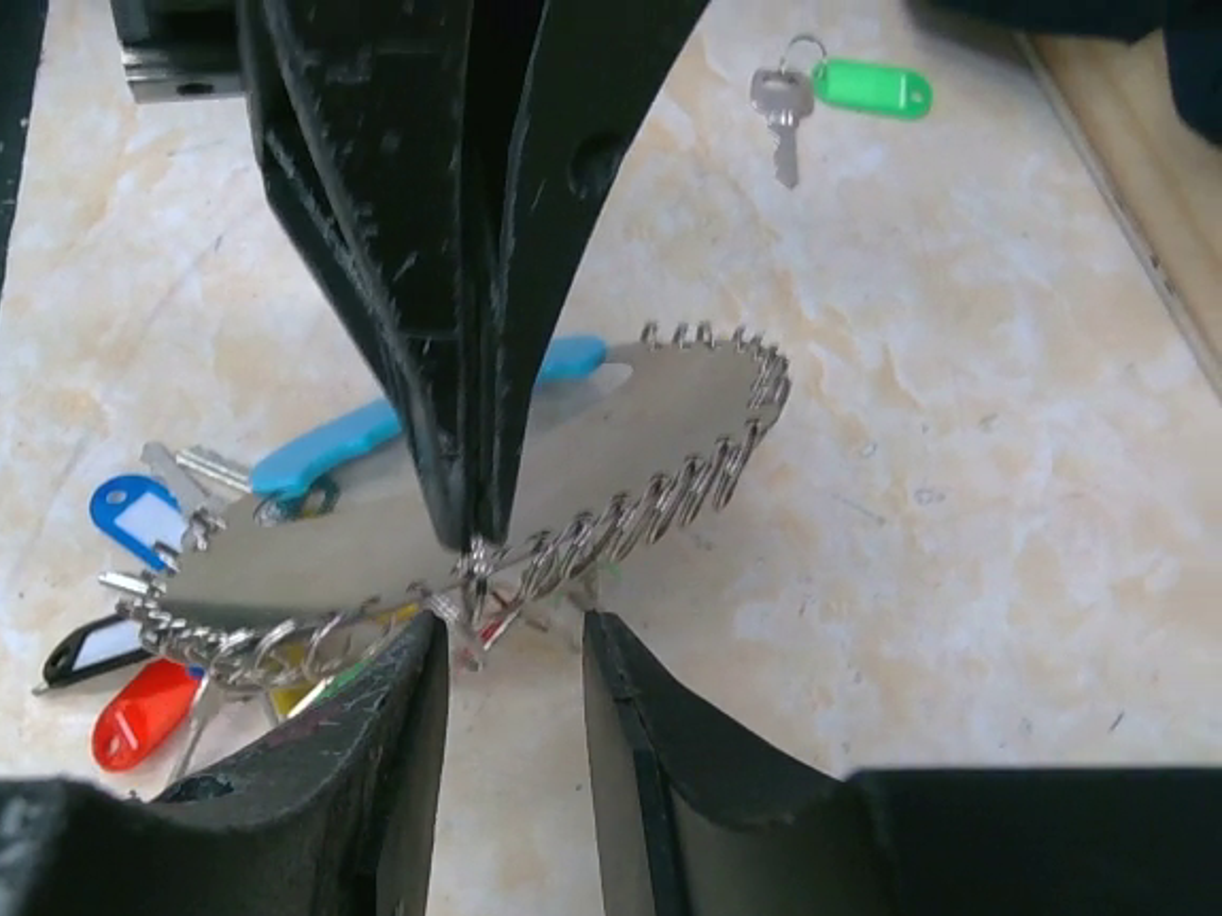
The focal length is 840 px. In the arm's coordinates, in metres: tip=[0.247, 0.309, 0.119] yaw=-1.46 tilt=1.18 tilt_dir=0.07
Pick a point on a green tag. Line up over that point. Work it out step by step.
Green tag: pixel (861, 86)
Spot straight below the gripper: (491, 691)
Offset right in the picture ≈ 0.141 m
Offset up in the picture ≈ 0.234 m
Picture right, in the arm's axes = (cos(yaw), sin(yaw)) = (cos(-1.46), sin(-1.46)) = (0.111, -0.994)
Picture up, in the arm's axes = (-sin(yaw), cos(yaw)) = (0.994, 0.111)
Move = offset right × picture right + offset up × picture up = 0.141 × (0.111, -0.994) + 0.234 × (0.994, 0.111) = (0.248, -0.114) m
New position = tip + move = (0.247, 0.309) + (0.248, -0.114) = (0.495, 0.195) m
Length of the move = √(0.248² + (-0.114)²) = 0.273 m
Lined up to begin with (within 0.02 m)? 0.273 ≥ 0.02, so no
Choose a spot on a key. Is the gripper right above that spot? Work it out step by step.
Key: pixel (781, 94)
Spot straight below the gripper: (491, 691)
Offset right in the picture ≈ 0.109 m
Offset up in the picture ≈ 0.229 m
Picture right, in the arm's axes = (cos(yaw), sin(yaw)) = (cos(-1.46), sin(-1.46)) = (0.111, -0.994)
Picture up, in the arm's axes = (-sin(yaw), cos(yaw)) = (0.994, 0.111)
Move = offset right × picture right + offset up × picture up = 0.109 × (0.111, -0.994) + 0.229 × (0.994, 0.111) = (0.240, -0.083) m
New position = tip + move = (0.247, 0.309) + (0.240, -0.083) = (0.487, 0.226) m
Length of the move = √(0.240² + (-0.083)²) = 0.254 m
Lined up (within 0.02 m)? 0.254 ≥ 0.02, so no
